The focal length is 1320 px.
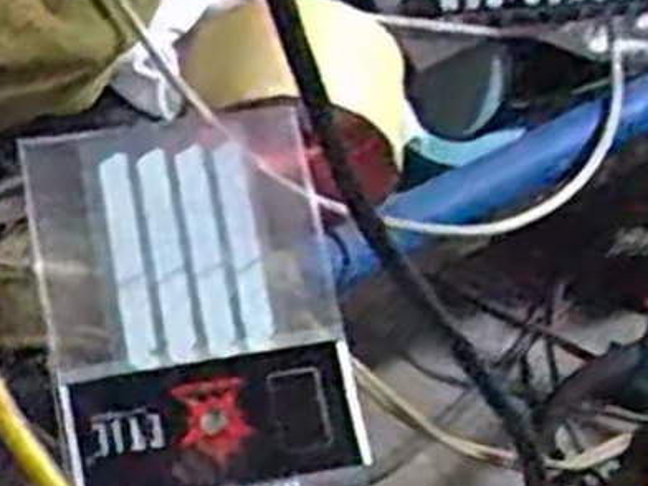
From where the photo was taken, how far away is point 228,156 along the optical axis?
42.3cm

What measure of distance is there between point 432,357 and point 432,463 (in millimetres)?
62

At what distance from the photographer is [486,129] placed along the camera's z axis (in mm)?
532

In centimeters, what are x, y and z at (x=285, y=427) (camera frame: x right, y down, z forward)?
(-1.2, 5.6, 39.8)

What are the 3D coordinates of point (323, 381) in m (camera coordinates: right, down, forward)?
(0.000, 0.042, 0.404)

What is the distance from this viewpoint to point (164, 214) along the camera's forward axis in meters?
0.41

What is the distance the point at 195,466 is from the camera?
0.39 metres

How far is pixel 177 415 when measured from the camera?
0.40 metres

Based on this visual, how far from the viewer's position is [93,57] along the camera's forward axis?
1.454 feet

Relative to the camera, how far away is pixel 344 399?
0.40 meters

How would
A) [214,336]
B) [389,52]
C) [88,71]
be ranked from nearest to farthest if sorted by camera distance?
1. [214,336]
2. [88,71]
3. [389,52]

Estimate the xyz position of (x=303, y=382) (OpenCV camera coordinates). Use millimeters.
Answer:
(-6, 43, 403)

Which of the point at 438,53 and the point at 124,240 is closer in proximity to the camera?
the point at 124,240

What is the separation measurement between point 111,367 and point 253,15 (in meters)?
0.15

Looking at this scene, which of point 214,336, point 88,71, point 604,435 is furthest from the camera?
point 604,435

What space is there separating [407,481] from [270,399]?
0.20 metres

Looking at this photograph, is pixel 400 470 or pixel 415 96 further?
pixel 400 470

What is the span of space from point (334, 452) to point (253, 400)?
2.9 centimetres

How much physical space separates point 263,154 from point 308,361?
8.0cm

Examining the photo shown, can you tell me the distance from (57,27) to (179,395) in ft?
0.44

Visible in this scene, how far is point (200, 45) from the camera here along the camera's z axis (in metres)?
0.51

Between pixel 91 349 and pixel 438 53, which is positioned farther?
pixel 438 53

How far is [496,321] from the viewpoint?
0.62 metres
